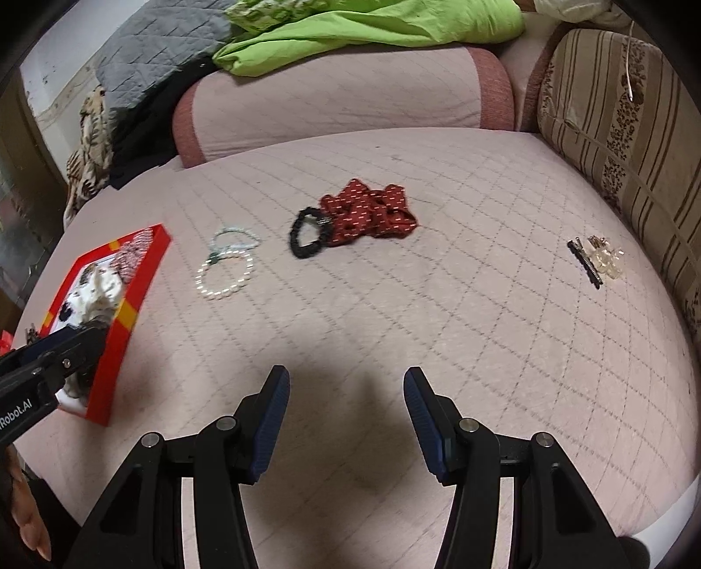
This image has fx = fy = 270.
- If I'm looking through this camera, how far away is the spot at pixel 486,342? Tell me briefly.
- Estimated at 17.7 cm.
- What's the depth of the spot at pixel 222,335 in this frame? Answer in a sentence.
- I'd say 21.6 cm.
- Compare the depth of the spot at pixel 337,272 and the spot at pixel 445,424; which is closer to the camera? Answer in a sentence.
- That would be the spot at pixel 445,424.
